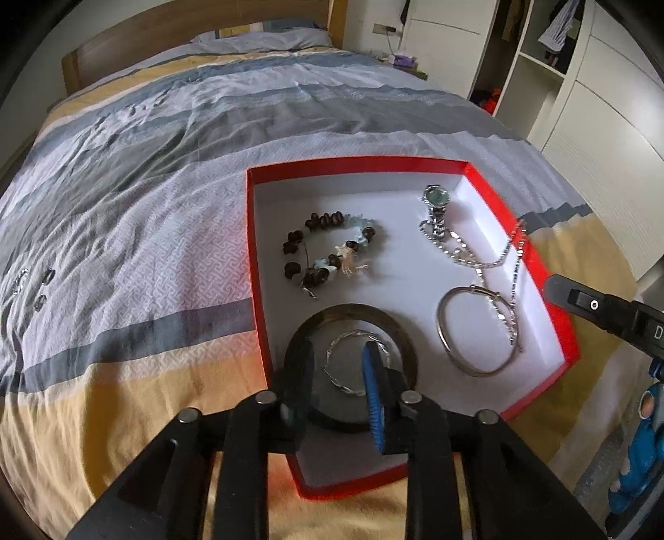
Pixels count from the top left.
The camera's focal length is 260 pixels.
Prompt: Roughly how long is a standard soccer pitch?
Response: About 105 metres

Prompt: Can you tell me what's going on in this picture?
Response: A black gripper is held over a shallow white box with a red rim that holds bracelets, bangles, a chain and a watch, all on a bed with striped covers in a bedroom.

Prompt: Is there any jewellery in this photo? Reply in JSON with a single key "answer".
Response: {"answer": "yes"}

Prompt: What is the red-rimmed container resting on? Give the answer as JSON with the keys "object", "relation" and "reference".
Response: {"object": "red-rimmed container", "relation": "on", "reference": "bed"}

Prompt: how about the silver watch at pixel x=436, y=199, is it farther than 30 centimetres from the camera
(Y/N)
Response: N

